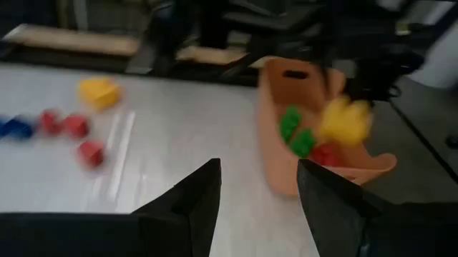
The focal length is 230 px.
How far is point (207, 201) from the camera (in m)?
0.08
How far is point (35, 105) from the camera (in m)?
0.44
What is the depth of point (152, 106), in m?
0.49
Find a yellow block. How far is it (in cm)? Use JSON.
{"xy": [99, 92], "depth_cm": 45.2}
